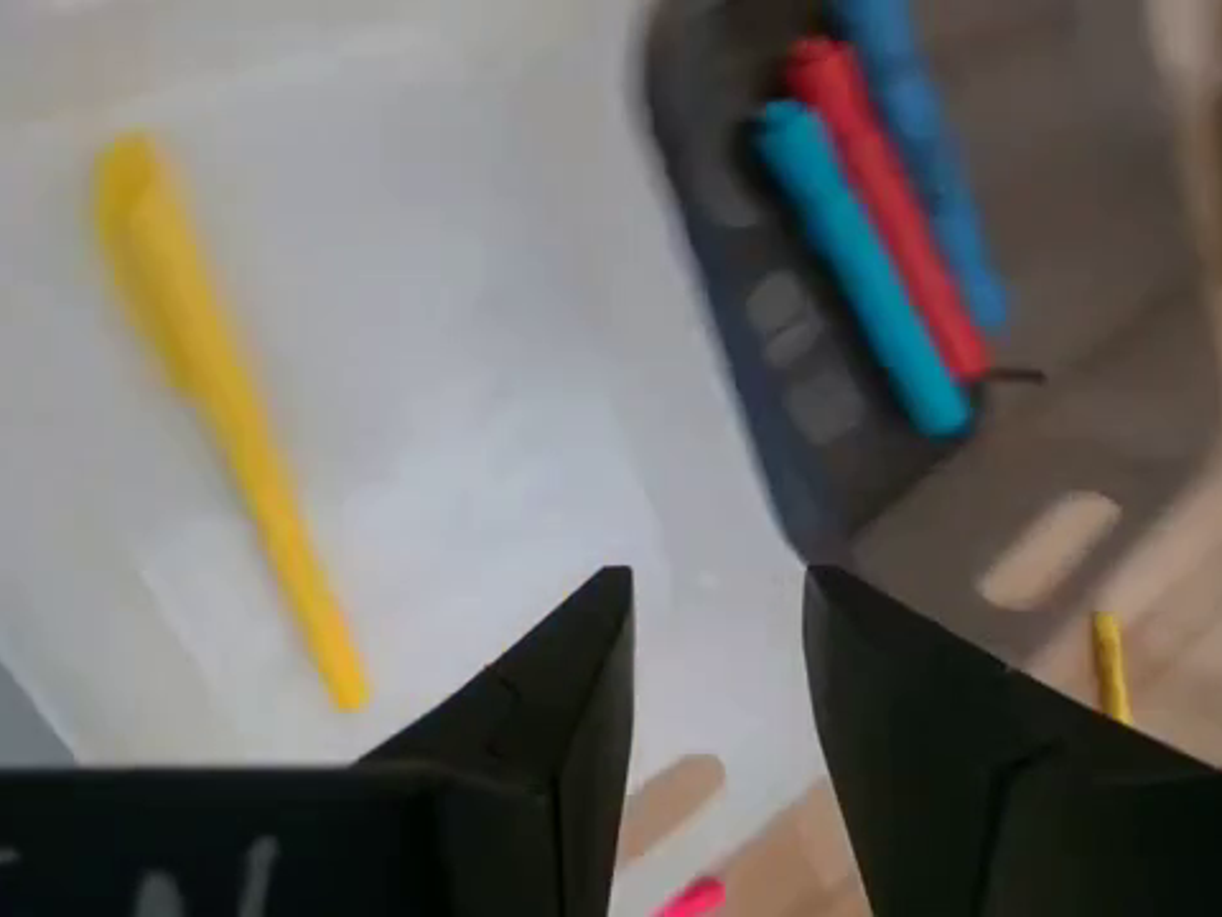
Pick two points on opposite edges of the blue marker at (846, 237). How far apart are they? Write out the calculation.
True size ~ 12.5 cm
Opposite edges: (770, 102), (956, 430)
Apparent size = sqrt((956 - 770)**2 + (430 - 102)**2) = 377 px
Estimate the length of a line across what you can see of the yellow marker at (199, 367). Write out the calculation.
True size ~ 13.8 cm
Opposite edges: (109, 145), (336, 704)
Apparent size = sqrt((336 - 109)**2 + (704 - 145)**2) = 603 px
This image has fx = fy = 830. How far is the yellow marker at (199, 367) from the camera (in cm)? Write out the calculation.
Distance = focal length * true size / apparent size = 830 * 13.8 / 603 = 19.0 cm
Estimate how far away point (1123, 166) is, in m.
0.342
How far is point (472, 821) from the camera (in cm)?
4.1
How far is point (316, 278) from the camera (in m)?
0.194
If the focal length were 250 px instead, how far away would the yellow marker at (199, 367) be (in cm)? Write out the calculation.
Distance = focal length * true size / apparent size = 250 * 13.8 / 603 = 5.7 cm
